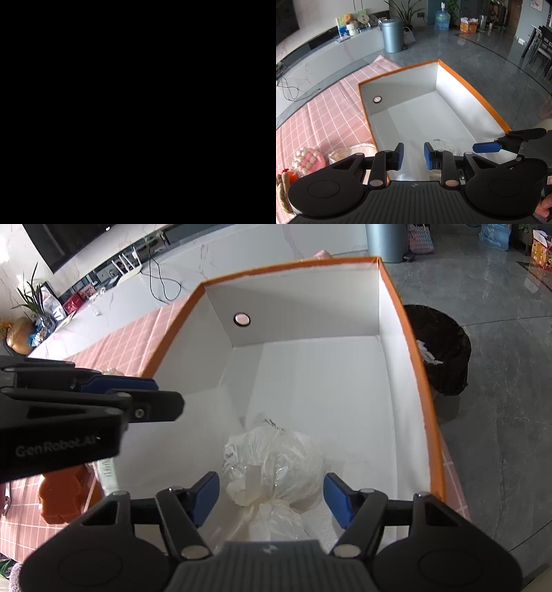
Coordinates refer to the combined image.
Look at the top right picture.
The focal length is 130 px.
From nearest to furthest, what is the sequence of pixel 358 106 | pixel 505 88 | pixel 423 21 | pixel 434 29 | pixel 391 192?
pixel 391 192 → pixel 358 106 → pixel 505 88 → pixel 423 21 → pixel 434 29

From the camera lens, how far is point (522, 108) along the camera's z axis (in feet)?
3.025

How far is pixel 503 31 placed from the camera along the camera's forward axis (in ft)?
8.827

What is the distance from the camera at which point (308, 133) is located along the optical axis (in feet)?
0.980

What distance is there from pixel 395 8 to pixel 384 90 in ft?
5.912

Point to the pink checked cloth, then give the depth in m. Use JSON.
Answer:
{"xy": [327, 110], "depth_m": 0.351}

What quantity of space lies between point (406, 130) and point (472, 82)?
3.374ft

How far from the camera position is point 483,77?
1.150 metres

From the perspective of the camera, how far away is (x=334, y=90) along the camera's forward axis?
40.4 centimetres

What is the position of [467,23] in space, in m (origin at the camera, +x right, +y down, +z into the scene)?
(0.982, -1.713, 1.795)

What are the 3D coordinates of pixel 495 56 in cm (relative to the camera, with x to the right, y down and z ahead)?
(117.7, -85.5, 146.1)

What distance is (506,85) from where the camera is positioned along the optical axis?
3.599 feet

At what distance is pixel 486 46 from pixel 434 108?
6.776 feet

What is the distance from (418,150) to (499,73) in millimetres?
1482

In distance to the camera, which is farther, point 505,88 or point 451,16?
point 451,16

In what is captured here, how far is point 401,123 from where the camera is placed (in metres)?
0.308

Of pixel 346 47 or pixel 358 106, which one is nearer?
pixel 358 106

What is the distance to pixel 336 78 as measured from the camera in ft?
3.862
